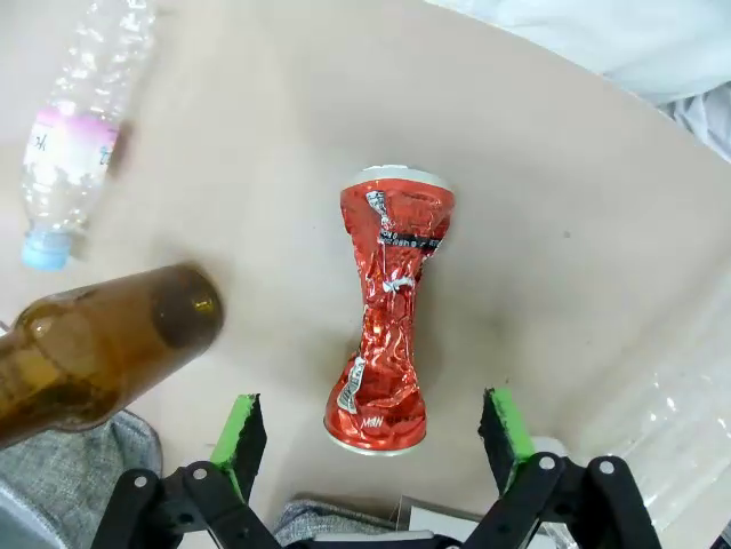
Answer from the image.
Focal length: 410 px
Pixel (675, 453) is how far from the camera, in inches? 8.6 in.
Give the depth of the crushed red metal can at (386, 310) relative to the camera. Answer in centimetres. 17.3 cm.
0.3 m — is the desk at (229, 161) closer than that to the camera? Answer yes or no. Yes.
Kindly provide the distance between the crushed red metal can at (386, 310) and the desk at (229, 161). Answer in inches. 4.9 in.
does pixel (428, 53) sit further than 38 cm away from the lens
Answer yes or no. No.
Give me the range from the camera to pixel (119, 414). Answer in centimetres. 24.3 cm.
